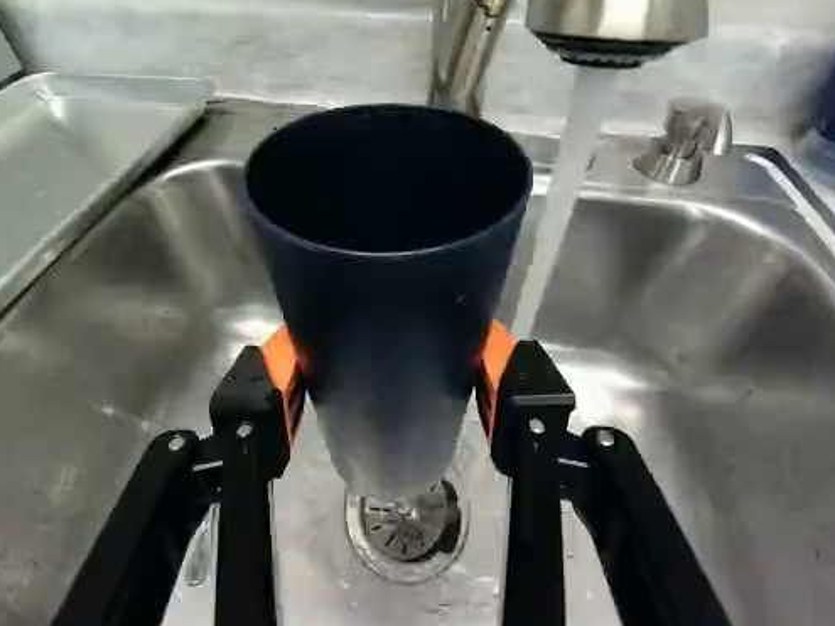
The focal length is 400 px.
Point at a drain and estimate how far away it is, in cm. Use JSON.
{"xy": [407, 540], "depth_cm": 34.6}
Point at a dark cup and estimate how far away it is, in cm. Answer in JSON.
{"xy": [388, 208], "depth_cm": 16.7}
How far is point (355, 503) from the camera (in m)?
0.36
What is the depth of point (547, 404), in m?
0.12
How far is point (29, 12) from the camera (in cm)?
43.0
